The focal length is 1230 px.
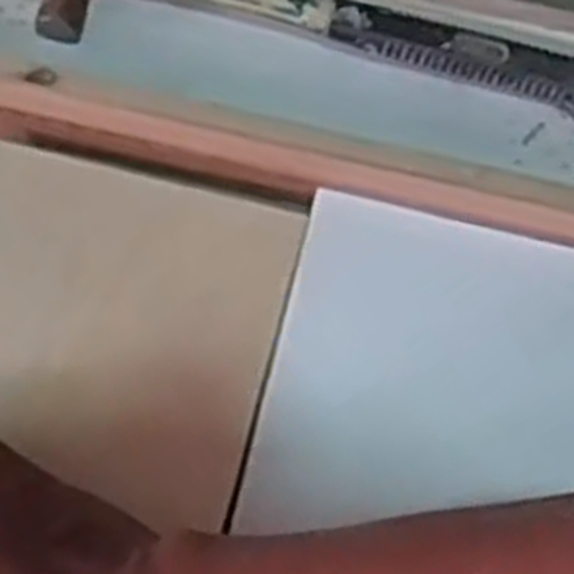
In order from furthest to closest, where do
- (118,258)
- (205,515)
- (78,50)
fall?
(78,50), (118,258), (205,515)

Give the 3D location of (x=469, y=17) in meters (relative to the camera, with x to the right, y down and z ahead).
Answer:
(0.102, -0.150, 0.683)

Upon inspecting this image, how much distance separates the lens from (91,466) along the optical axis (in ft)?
1.753

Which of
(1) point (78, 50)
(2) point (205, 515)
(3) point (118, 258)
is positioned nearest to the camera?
(2) point (205, 515)

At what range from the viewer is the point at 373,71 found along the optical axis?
67.4 cm

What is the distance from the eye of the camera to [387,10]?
0.674m

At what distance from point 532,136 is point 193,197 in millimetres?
193

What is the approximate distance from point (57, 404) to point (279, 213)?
150 millimetres

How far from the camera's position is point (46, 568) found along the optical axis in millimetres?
464

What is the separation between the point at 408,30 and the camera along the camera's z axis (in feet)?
2.205

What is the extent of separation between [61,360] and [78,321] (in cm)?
2.2

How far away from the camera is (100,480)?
20.93 inches

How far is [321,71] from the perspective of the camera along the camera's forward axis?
26.59 inches

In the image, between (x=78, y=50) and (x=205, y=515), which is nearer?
(x=205, y=515)

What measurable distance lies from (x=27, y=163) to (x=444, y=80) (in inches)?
9.09

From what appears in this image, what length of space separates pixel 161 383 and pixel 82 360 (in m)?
0.038

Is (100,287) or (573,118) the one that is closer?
(100,287)

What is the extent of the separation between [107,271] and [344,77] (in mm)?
182

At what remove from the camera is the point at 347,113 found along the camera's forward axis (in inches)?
26.77

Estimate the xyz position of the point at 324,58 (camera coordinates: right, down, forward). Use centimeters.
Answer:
(2.1, -12.6, 67.5)

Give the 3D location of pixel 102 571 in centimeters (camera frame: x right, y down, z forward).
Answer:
(-7.0, 10.8, 46.6)

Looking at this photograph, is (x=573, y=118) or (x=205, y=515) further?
(x=573, y=118)

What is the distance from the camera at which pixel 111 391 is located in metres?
0.558
